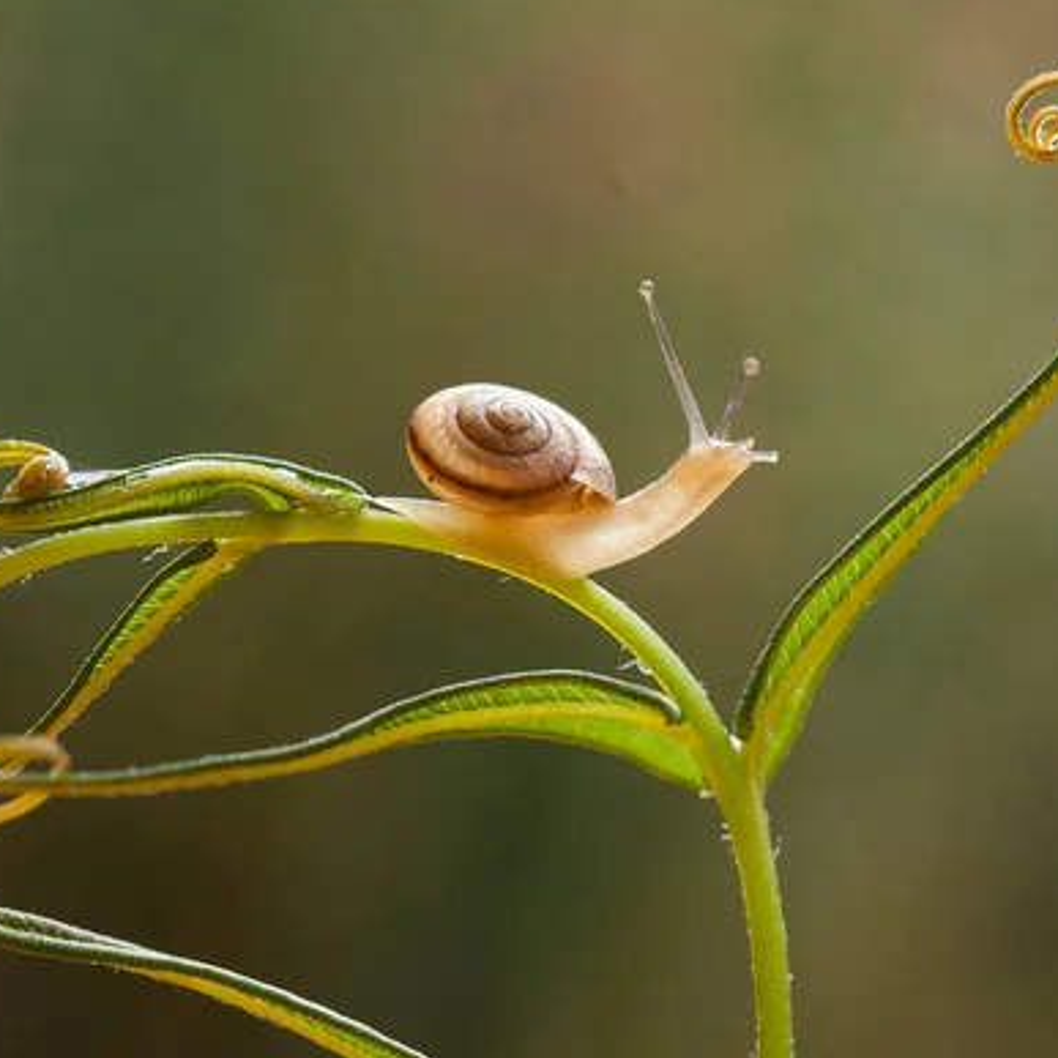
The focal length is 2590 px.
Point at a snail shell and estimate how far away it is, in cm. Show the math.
Location: (507, 452)
Opposite edges: (408, 427), (613, 482)
Size in the image = sqrt((613 - 408)^2 + (482 - 427)^2) = 212 px
Actual size ≈ 1.1 cm
Distance from the camera = focal length * actual size / size in the image = 2590 * 1.1 / 212 = 13.4 cm
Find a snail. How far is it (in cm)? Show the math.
Location: (559, 477)
Opposite edges: (381, 501), (777, 457)
Size in the image = sqrt((777 - 381)^2 + (501 - 457)^2) = 398 px
Actual size ≈ 2.1 cm
Distance from the camera = focal length * actual size / size in the image = 2590 * 2.1 / 398 = 13.7 cm
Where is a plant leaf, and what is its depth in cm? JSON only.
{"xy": [433, 720], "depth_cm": 12.5}
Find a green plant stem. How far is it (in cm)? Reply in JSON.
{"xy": [408, 537], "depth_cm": 12.9}
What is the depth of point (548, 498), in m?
0.138
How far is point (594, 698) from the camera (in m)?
0.128
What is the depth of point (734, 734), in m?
0.129
